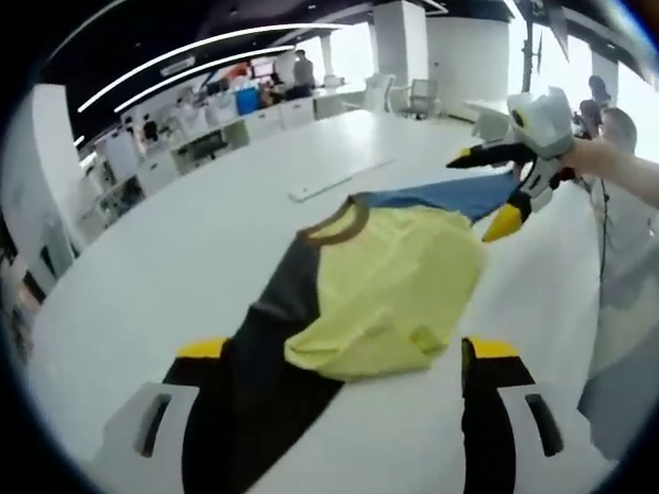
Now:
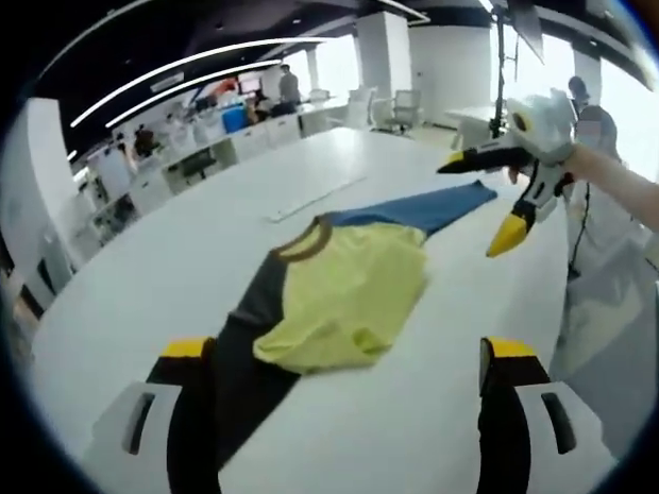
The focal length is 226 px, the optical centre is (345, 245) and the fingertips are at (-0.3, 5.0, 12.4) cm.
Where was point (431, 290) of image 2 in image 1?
[485, 282]
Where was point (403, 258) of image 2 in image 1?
[456, 245]
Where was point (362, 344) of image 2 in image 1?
[419, 344]
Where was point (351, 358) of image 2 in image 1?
[404, 362]
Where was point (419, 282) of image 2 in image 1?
[474, 272]
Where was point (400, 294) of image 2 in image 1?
[456, 286]
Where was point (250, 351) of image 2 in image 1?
[280, 353]
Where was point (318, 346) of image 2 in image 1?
[366, 350]
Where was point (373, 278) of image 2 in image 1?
[425, 267]
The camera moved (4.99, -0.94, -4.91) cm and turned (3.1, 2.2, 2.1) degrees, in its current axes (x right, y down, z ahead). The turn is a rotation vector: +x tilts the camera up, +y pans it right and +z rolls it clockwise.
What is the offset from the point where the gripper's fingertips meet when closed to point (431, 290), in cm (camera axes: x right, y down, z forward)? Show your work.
In image 1: (485, 282)
Lens distortion: too large to triangulate
Depth ≈ 31.0 cm
Right of the camera ≈ 12.5 cm
Down from the camera ≈ 6.6 cm
Offset = (right, down, depth) − fingertips = (12.5, 6.6, 31.0) − (-0.3, 5.0, 12.4) = (12.8, 1.6, 18.6) cm
Between the fingers? no
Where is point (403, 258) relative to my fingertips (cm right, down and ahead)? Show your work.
In image 1: (456, 245)
Lens distortion: too large to triangulate
Depth ≈ 33.0 cm
Right of the camera ≈ 8.6 cm
Down from the camera ≈ 2.0 cm
Offset = (right, down, depth) − fingertips = (8.6, 2.0, 33.0) − (-0.3, 5.0, 12.4) = (8.9, -3.0, 20.6) cm
Between the fingers? no
